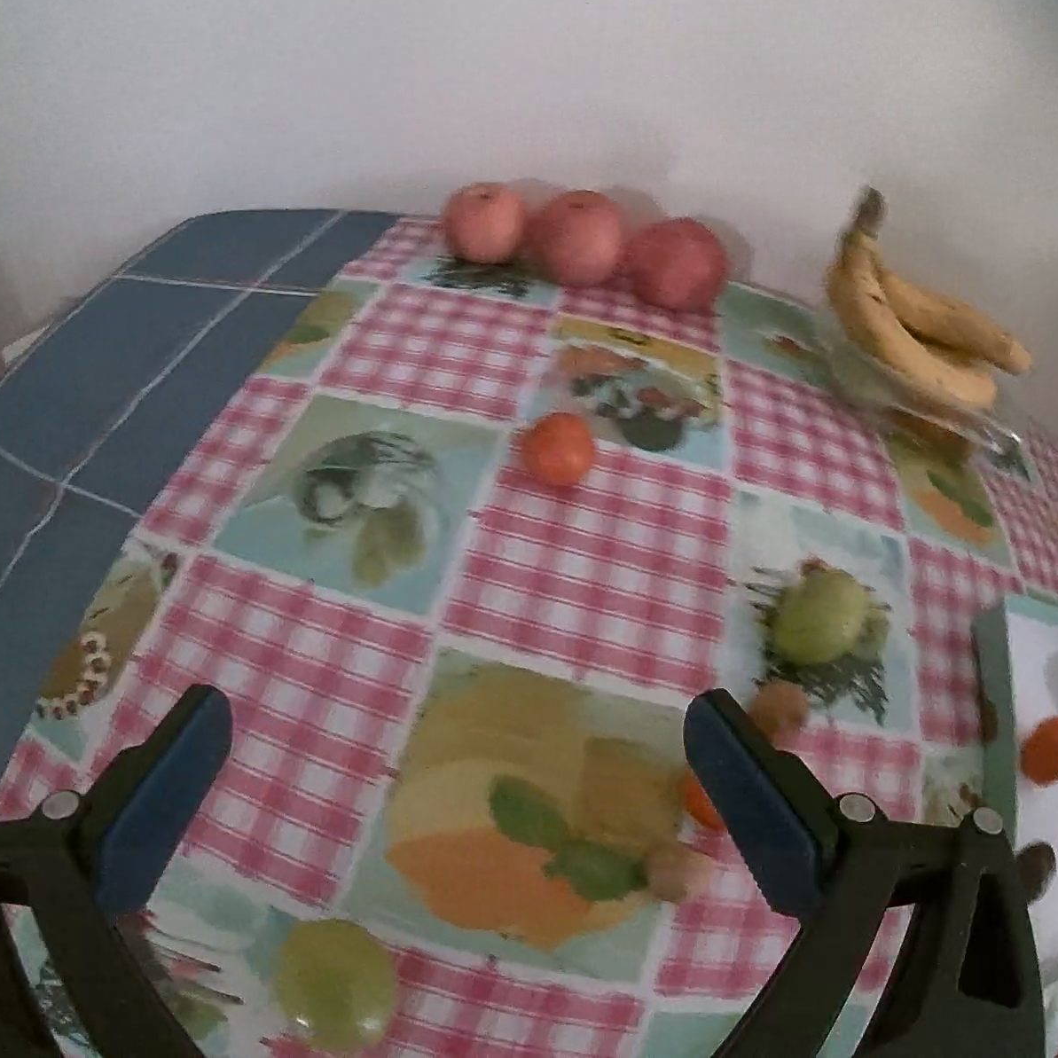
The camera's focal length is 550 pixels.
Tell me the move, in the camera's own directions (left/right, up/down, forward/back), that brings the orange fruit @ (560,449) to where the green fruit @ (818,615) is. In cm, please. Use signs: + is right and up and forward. (+10.5, -7.4, -5.7)
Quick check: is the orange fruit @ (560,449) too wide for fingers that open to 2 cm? Yes.
